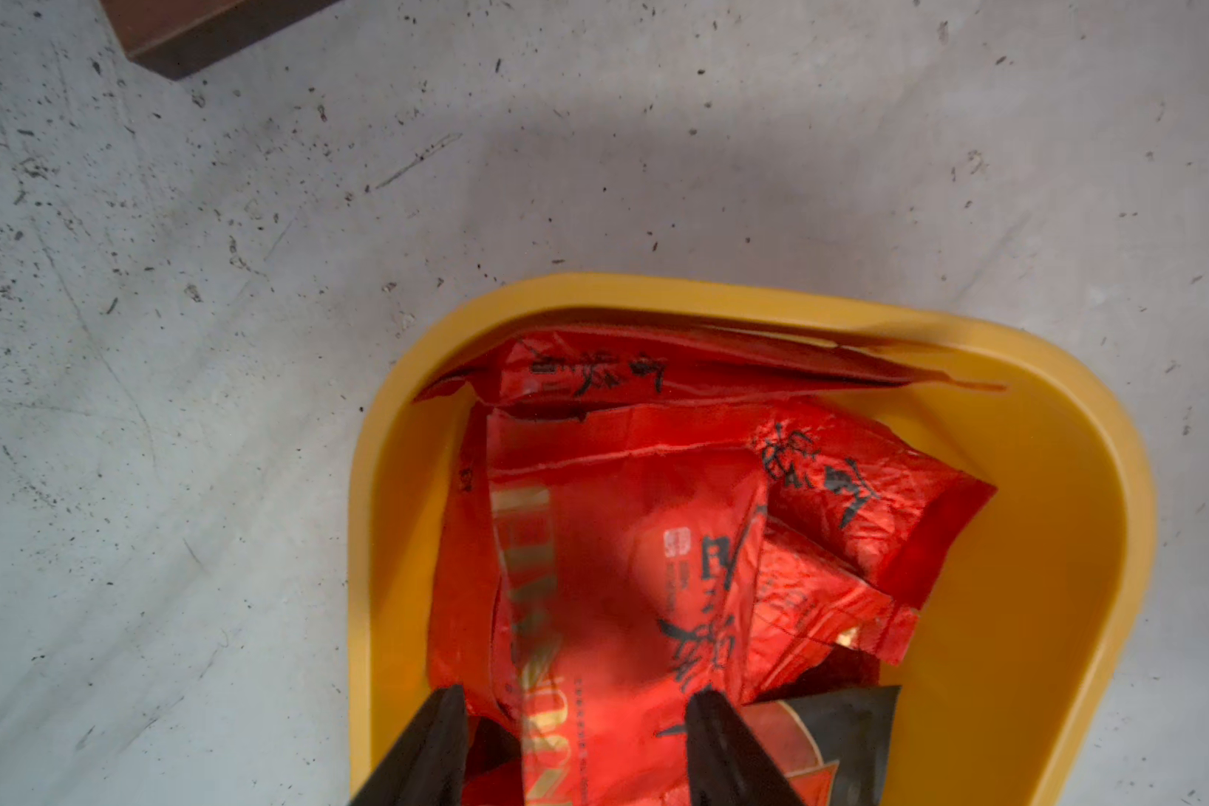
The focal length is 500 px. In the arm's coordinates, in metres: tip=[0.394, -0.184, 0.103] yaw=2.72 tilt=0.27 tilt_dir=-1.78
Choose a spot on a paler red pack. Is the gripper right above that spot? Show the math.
Paler red pack: at (629, 542)
Where the gripper would land: (583, 698)
Offset right in the picture ≈ 0.008 m
Offset up in the picture ≈ 0.030 m
Picture right, in the arm's axes = (cos(yaw), sin(yaw)) = (cos(2.72), sin(2.72)) = (-0.912, 0.409)
Picture up, in the arm's axes = (-sin(yaw), cos(yaw)) = (-0.409, -0.912)
Move = offset right × picture right + offset up × picture up = 0.008 × (-0.912, 0.409) + 0.030 × (-0.409, -0.912) = (-0.020, -0.024) m
Target = tip + move = (0.394, -0.184) + (-0.020, -0.024) = (0.374, -0.208) m
Length of the move = √((-0.020)² + (-0.024)²) = 0.031 m
Lined up (within 0.02 m)? 0.031 ≥ 0.02, so no
